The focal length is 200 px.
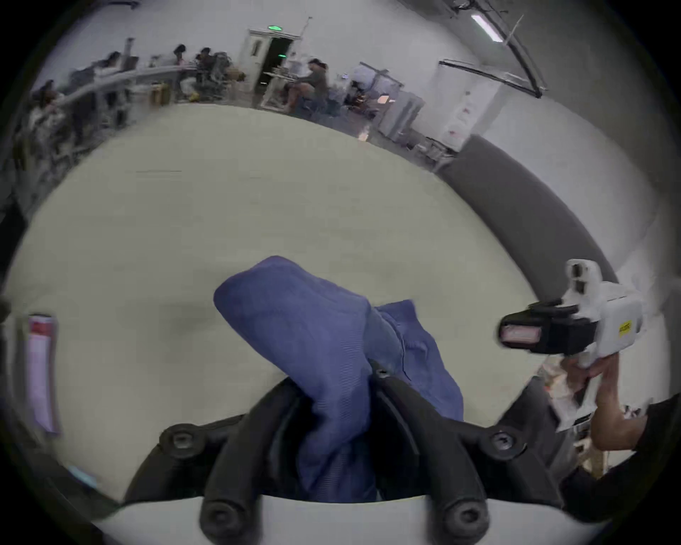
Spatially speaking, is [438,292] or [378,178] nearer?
[438,292]

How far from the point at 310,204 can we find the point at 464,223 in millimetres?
807

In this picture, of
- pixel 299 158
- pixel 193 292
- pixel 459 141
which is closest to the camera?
pixel 193 292

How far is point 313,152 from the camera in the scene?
2.019 ft

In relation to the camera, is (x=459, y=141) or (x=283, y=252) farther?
(x=459, y=141)

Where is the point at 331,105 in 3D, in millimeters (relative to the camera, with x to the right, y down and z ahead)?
(-253, -4704, 4381)

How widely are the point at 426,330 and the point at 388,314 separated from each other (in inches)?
3.27

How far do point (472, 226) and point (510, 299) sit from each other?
18.33 inches

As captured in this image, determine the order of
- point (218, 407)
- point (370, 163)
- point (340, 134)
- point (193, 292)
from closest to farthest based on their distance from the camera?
1. point (218, 407)
2. point (193, 292)
3. point (370, 163)
4. point (340, 134)

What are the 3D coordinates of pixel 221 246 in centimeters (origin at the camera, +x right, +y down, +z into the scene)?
(-16.9, -3.8, 25.2)

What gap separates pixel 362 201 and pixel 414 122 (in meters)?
8.230

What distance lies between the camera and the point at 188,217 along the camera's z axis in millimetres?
255

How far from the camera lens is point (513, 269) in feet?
2.664

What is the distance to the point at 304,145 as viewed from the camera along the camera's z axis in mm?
640

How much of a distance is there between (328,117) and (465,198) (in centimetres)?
485.5

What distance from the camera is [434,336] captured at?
1.017 ft

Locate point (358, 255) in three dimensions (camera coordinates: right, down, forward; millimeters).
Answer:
(31, -31, 358)

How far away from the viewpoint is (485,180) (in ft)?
3.578

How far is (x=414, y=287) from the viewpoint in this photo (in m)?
0.368

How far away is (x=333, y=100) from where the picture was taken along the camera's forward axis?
14.020 ft

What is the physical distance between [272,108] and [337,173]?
402.1 centimetres

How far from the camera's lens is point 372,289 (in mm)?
320

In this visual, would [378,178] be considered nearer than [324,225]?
No
